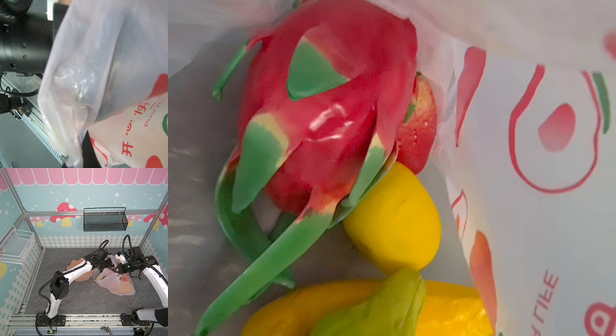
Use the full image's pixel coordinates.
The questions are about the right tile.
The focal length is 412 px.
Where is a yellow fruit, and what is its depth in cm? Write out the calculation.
Pixel: (394, 220)
Opposite edges: (369, 260), (429, 194)
Span in pixels = sqrt((429 - 369)**2 + (260 - 194)**2) = 89 px
Physical span ~ 5.9 cm
Distance from the camera = focal length * physical span / span in pixels = 412 * 5.9 / 89 = 27.3 cm
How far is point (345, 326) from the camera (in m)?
0.209
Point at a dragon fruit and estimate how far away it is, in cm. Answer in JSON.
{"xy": [327, 108], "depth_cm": 20.1}
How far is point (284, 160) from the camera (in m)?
0.206
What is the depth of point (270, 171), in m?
0.204
